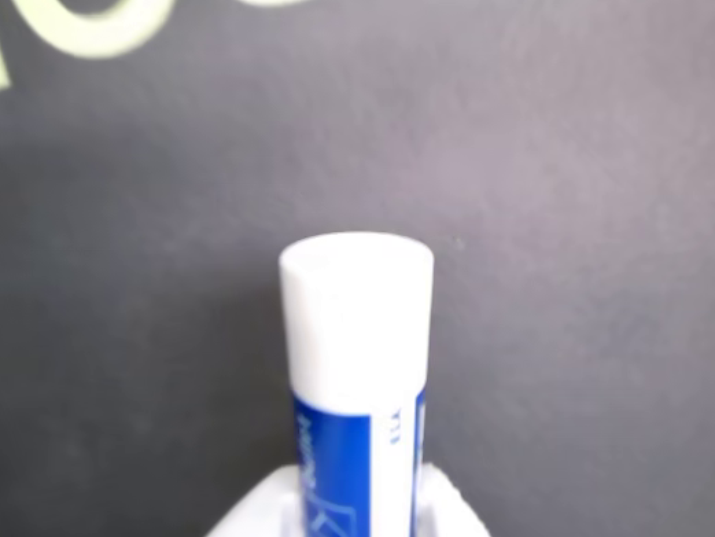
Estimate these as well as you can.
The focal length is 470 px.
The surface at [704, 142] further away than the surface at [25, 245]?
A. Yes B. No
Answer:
B
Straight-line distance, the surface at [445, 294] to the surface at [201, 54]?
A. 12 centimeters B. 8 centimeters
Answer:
B
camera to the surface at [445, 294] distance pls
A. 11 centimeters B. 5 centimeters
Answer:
A
